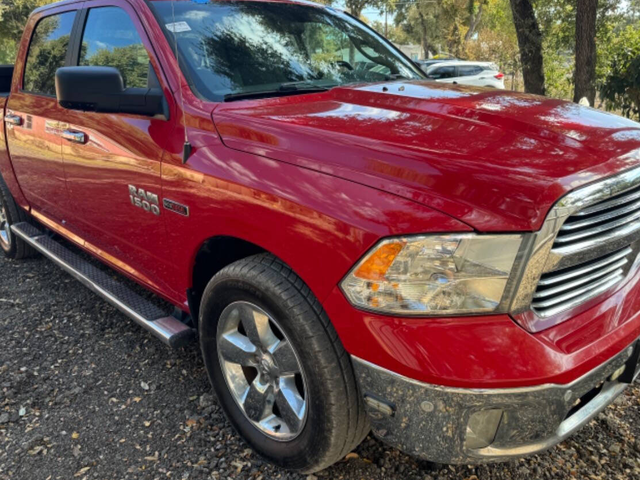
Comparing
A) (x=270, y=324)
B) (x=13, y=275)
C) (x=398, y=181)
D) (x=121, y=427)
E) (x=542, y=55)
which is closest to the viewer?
(x=398, y=181)

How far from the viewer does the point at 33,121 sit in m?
3.52

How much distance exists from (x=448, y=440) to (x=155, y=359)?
6.43 ft

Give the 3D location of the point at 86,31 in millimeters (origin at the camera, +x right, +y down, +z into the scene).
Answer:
(-1366, -1217, 3188)

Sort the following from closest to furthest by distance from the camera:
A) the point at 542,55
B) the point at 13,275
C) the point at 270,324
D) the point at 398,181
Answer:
the point at 398,181, the point at 270,324, the point at 13,275, the point at 542,55

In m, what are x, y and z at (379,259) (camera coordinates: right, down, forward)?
(0.17, 0.06, 1.62)

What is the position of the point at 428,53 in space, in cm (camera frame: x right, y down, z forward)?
(961, -1657, 4890)

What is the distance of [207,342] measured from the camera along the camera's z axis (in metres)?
2.39

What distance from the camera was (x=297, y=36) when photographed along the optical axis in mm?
2922

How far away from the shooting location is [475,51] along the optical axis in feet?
99.1

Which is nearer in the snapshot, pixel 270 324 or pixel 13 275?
pixel 270 324

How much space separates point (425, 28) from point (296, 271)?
44.4m

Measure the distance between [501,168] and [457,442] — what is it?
0.84 metres

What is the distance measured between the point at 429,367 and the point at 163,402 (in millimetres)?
1658

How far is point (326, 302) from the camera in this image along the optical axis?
176 cm

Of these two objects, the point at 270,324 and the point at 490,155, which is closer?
the point at 490,155

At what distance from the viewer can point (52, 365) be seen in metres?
3.08

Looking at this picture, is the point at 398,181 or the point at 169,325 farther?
the point at 169,325

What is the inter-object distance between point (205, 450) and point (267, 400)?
425 millimetres

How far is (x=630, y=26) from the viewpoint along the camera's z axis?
8720 millimetres

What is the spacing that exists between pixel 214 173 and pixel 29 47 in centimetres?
271

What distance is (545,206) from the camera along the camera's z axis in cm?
151

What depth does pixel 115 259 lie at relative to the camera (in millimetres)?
3081
